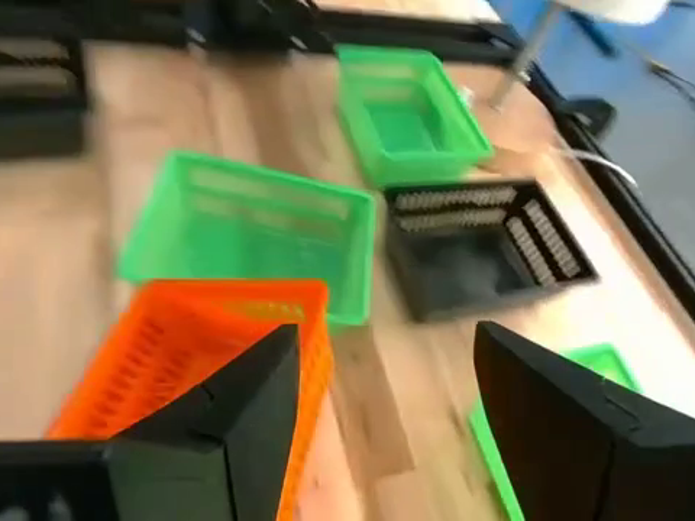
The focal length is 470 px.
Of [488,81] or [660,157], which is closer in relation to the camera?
[488,81]

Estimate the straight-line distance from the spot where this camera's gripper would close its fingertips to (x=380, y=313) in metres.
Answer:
0.252

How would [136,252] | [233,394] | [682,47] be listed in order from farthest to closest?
[682,47] → [136,252] → [233,394]

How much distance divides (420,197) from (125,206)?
23.0cm

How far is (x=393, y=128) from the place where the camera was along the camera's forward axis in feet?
1.593

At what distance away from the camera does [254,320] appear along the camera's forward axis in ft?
0.842

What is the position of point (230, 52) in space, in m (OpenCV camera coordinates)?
(-0.121, -0.216, 0.488)

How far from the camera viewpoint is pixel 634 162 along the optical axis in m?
2.094

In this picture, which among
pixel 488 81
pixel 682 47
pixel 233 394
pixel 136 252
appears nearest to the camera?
pixel 233 394

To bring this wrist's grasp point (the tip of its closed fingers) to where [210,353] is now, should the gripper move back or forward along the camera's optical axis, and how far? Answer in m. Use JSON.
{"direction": "forward", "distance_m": 0.163}

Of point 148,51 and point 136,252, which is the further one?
point 148,51

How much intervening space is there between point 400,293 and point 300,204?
0.344 ft

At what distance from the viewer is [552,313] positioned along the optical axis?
1.319 ft

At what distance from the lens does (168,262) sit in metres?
0.332

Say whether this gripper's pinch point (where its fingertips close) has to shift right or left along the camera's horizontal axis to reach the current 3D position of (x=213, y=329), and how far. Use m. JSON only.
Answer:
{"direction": "left", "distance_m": 0.086}

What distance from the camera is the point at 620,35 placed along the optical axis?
2830 mm

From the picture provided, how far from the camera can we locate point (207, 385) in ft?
0.241

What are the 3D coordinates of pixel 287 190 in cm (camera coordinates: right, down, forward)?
(-4.4, -5.2, 34.6)

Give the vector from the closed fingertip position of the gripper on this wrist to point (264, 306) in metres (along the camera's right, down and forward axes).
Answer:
(-0.055, 0.006, 0.143)

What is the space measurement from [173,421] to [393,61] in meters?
0.484

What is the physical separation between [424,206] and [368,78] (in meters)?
0.178

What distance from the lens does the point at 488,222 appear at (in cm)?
43.6

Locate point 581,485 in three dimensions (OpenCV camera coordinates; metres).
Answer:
(0.033, 0.032, 0.066)

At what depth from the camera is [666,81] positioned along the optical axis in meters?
2.636

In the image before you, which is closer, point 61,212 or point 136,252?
point 136,252

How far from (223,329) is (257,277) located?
88 millimetres

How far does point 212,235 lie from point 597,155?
437 millimetres
